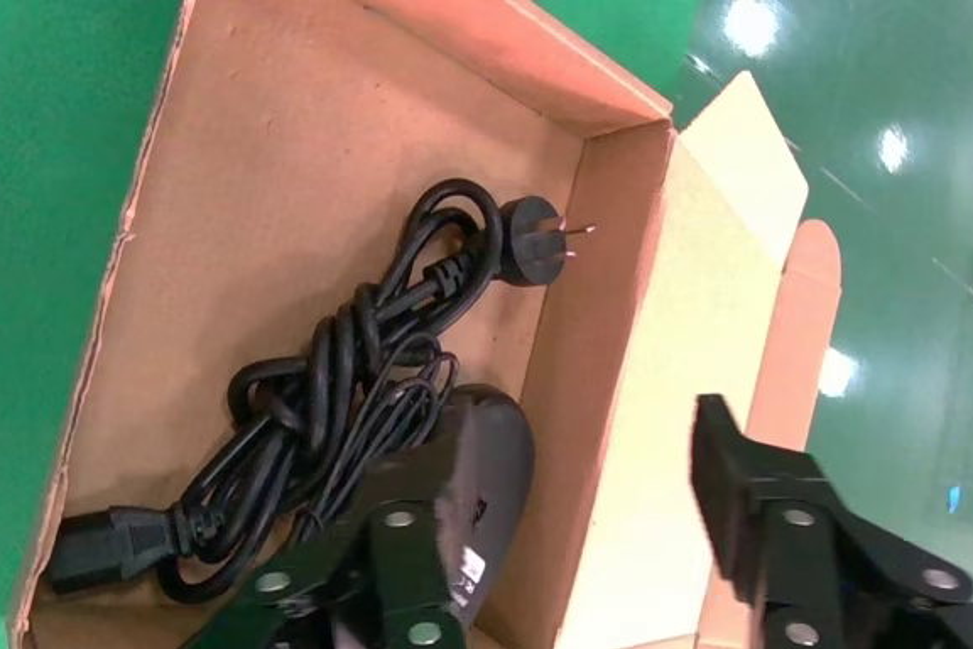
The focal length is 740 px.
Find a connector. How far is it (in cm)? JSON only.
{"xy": [114, 541], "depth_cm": 22.6}
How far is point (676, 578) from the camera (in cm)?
41.5
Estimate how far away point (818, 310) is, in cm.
47.5
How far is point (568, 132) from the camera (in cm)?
33.4
